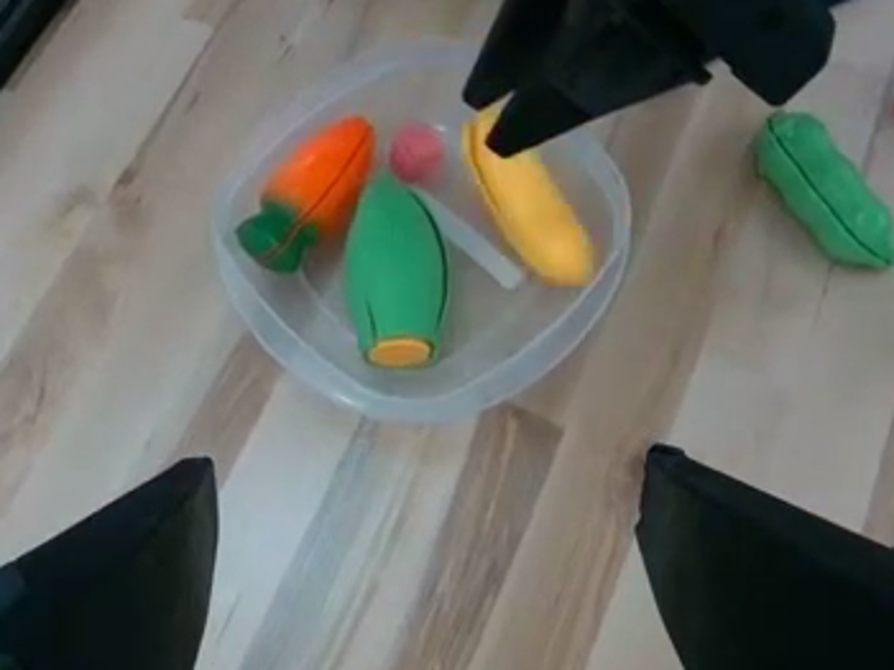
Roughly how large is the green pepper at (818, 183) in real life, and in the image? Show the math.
Real size ≈ 8.9 cm
Endpoints: (769, 119), (882, 267)
Apparent size = sqrt((882 - 769)^2 + (267 - 119)^2) = 186 px
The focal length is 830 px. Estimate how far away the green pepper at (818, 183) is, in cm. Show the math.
Depth = focal length * real size / apparent size = 830 * 8.9 / 186 = 39.7 cm
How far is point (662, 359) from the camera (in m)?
0.39
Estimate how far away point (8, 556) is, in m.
0.38
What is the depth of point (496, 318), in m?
0.40
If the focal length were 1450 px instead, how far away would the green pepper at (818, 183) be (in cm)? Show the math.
Depth = focal length * real size / apparent size = 1450 * 8.9 / 186 = 69.4 cm
